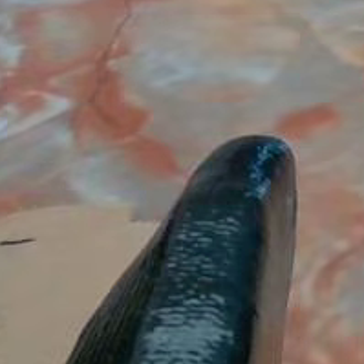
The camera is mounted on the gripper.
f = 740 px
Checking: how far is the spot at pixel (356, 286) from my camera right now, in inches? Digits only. 7.5
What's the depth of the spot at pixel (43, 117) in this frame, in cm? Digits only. 30.7
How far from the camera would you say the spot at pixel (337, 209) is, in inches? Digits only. 8.6
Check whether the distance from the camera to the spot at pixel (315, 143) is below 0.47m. yes
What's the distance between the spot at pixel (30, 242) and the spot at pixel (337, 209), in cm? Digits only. 8.9
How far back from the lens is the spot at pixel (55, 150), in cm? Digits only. 28.1
